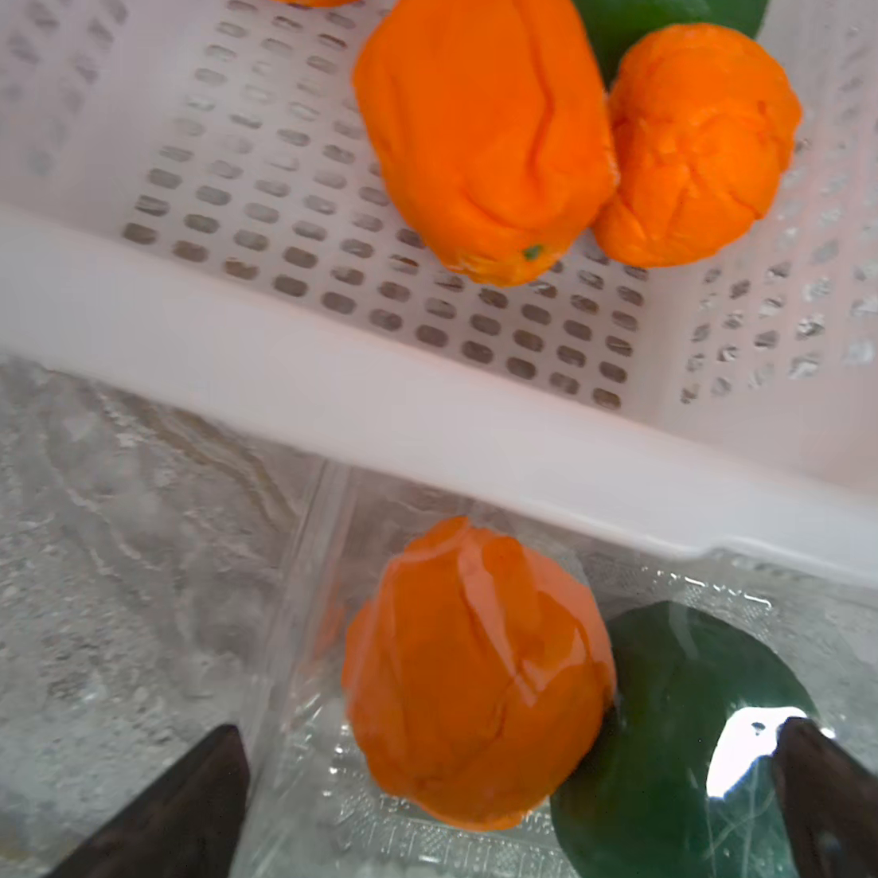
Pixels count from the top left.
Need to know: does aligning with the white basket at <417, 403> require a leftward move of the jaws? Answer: Yes
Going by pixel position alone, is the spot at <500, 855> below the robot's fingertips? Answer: Yes.
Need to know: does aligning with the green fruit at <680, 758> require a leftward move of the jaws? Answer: No
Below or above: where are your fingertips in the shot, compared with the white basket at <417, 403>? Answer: In the shot, the fingertips are below the white basket at <417, 403>.
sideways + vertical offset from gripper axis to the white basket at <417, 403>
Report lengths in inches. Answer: It's 0.5 in to the left and 2.3 in up in the gripper's frame.
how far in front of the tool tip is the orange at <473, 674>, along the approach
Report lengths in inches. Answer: 0.5 in along the approach axis.
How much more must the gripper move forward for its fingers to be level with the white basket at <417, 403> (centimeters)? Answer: Approx. 0.6 cm.
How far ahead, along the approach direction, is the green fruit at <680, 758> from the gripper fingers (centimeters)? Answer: 0.9 cm in the pointing direction.
